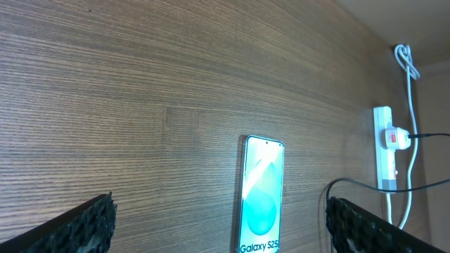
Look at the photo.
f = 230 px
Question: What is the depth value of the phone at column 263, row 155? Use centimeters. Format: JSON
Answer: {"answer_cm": 29}

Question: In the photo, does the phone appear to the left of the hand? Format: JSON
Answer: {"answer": false}

